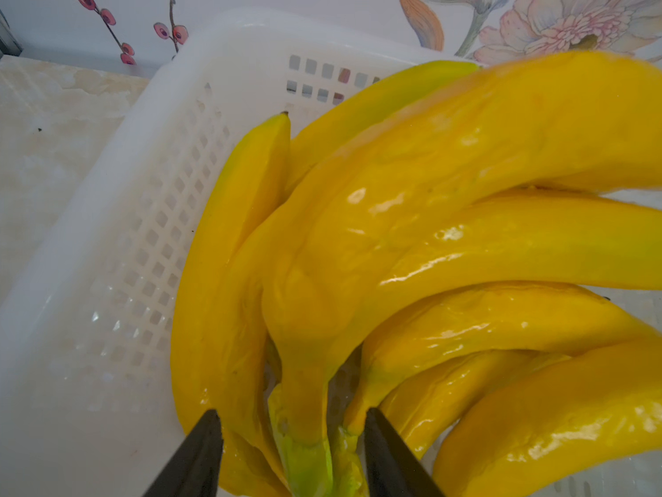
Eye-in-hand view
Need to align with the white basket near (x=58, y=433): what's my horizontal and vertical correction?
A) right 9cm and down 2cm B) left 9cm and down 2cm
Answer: B) left 9cm and down 2cm
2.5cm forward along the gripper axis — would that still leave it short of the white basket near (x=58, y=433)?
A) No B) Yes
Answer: A) No
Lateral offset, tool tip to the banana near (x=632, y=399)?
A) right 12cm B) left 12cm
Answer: A) right 12cm
